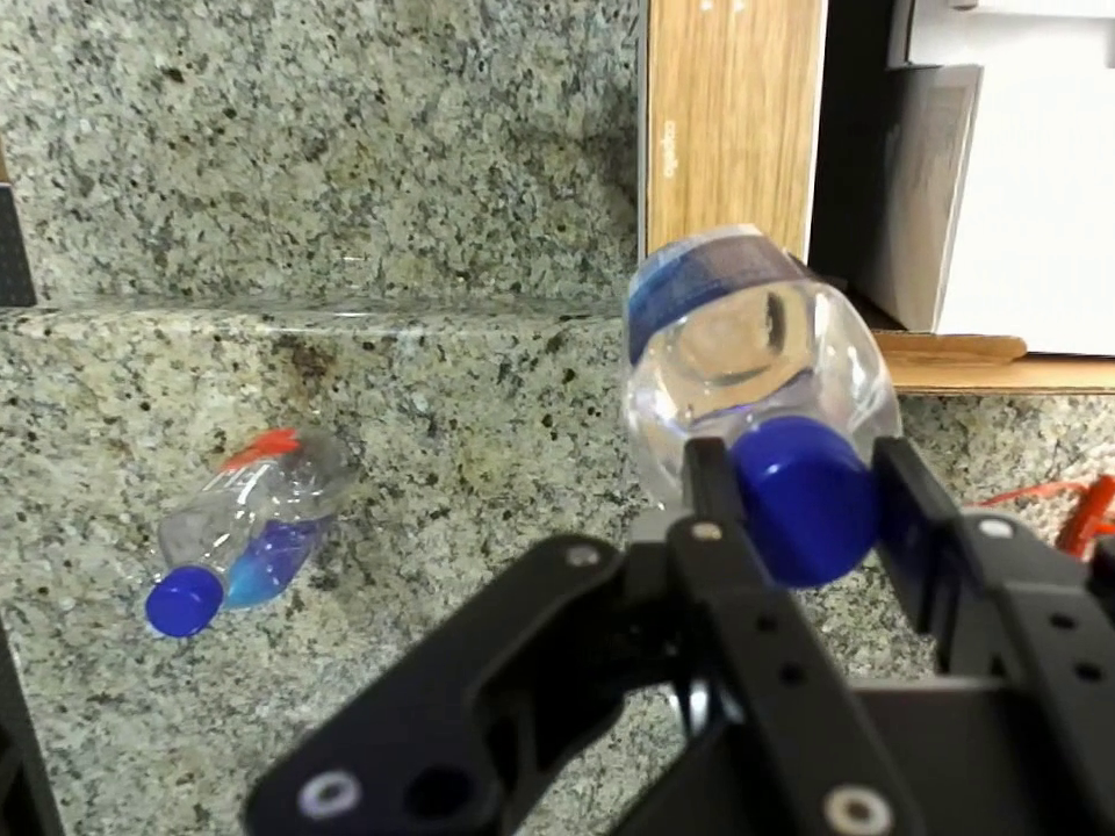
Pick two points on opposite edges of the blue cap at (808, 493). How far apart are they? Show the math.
Actual size ~ 3.2 cm
Endpoints: (791, 415), (828, 581)
Apparent size = sqrt((828 - 791)**2 + (581 - 415)**2) = 170 px
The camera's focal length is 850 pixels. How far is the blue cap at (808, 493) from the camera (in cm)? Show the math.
Depth = focal length * actual size / apparent size = 850 * 3.2 / 170 = 16.0 cm
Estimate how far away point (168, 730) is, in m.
0.66
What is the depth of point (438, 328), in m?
0.55
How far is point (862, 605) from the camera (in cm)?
64.2
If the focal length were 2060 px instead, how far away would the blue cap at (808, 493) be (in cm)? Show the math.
Depth = focal length * actual size / apparent size = 2060 * 3.2 / 170 = 38.8 cm
